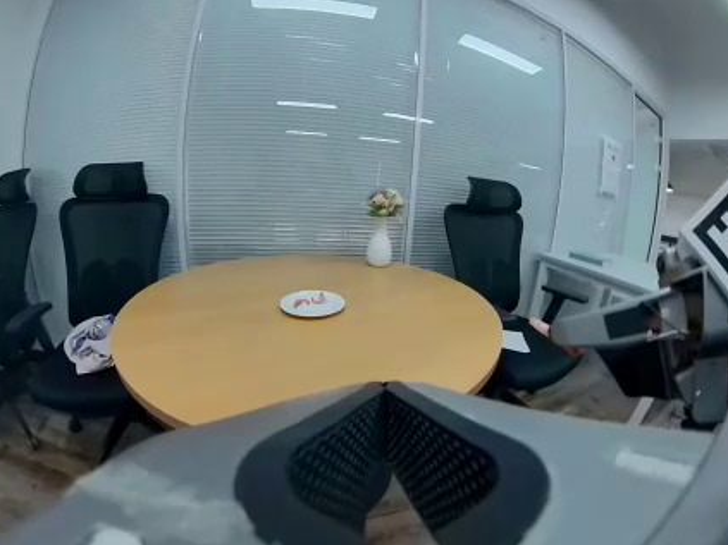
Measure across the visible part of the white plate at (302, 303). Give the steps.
Real span: about 15.5 cm
Edges: (279, 304), (345, 304)
Apparent span = 345 - 279 = 66 px
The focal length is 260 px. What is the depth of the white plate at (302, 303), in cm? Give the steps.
Distance from the camera = focal length * real span / apparent span = 260 * 15.5 / 66 = 61.1 cm
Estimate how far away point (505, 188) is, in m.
1.17
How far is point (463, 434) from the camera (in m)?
0.06
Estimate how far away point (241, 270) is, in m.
0.84
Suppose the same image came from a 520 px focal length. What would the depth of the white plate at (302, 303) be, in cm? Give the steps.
Distance from the camera = focal length * real span / apparent span = 520 * 15.5 / 66 = 122.1 cm
